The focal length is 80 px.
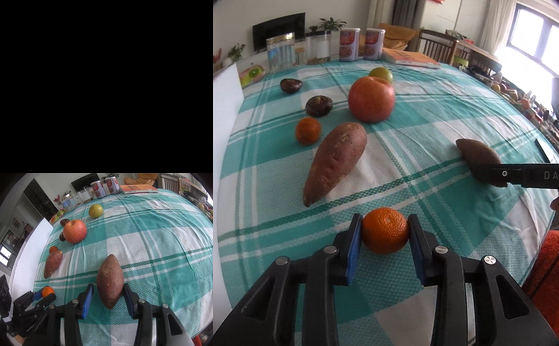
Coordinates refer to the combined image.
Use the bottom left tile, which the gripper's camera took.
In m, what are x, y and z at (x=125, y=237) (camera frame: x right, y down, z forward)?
(0.038, -0.059, 0.169)

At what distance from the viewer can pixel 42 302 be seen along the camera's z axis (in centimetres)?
11.1

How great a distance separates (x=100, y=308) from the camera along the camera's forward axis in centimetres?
12.0

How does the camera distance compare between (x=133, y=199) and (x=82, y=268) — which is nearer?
(x=82, y=268)

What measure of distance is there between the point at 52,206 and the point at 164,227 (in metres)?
3.40

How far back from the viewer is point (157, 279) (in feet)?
0.37

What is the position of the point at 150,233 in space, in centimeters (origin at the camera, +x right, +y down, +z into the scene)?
(9.4, -6.8, 15.4)

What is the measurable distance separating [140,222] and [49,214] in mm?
3542

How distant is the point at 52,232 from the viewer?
0.35 m

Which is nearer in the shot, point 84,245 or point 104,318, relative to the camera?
point 104,318

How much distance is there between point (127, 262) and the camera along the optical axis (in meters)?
0.14

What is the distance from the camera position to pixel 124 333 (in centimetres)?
9.0

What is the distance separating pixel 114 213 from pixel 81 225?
0.12 meters

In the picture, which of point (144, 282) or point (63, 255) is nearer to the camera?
point (144, 282)

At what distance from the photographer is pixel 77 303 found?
0.238ft

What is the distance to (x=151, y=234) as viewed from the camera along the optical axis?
0.15 m

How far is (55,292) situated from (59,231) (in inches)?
11.34
